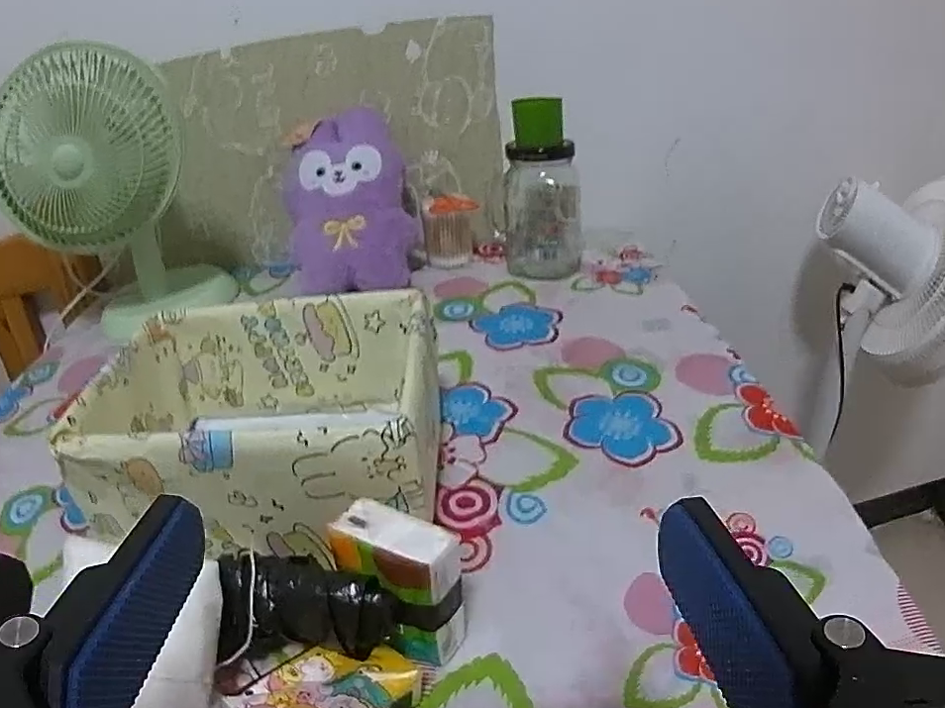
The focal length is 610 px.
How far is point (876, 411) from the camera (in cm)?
92.1
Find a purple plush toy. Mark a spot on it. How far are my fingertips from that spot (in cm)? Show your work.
Where the fingertips would meet: at (434, 504), depth: about 12.9 cm
Purple plush toy: at (355, 232), depth: about 62.4 cm
Ahead = object depth - fingertip depth = 62.4 - 12.9 = 49.5 cm
Right of the fingertips: about -7.8 cm
Down from the fingertips: about -14.4 cm
Total distance = sqrt(ahead^2 + right^2 + down^2) = sqrt(49.5^2 + (-7.8)^2 + (-14.4)^2) = 52.1 cm
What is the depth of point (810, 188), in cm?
73.1
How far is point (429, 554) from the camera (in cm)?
23.1
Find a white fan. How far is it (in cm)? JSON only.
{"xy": [932, 262], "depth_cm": 55.7}
